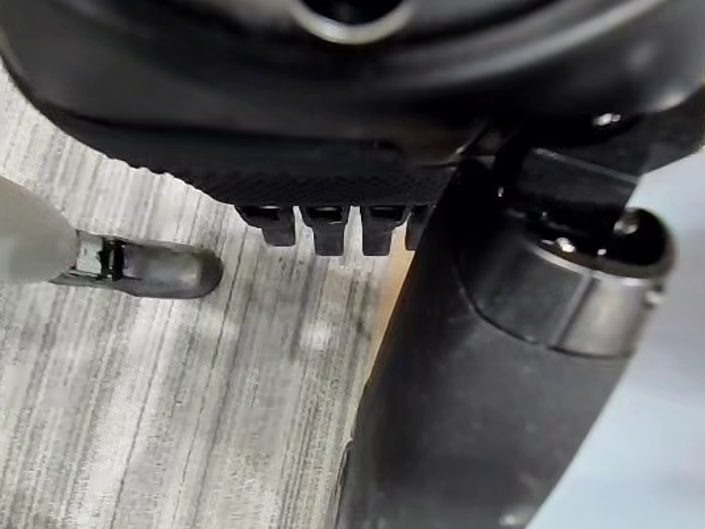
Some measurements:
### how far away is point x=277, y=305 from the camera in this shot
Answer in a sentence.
The picture puts point x=277, y=305 at a depth of 52.4 centimetres.

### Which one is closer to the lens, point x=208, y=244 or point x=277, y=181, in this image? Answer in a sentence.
Between point x=208, y=244 and point x=277, y=181, the one that comes first in depth is point x=277, y=181.

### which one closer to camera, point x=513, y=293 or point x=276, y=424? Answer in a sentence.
Of point x=513, y=293 and point x=276, y=424, the one in front from the camera's view is point x=513, y=293.

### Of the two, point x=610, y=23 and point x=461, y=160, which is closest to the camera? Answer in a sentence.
Depth-wise, of point x=610, y=23 and point x=461, y=160, the nearer is point x=610, y=23.

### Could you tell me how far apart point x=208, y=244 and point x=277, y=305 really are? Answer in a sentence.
The estimated distance from point x=277, y=305 to point x=208, y=244 is 11.6 centimetres.

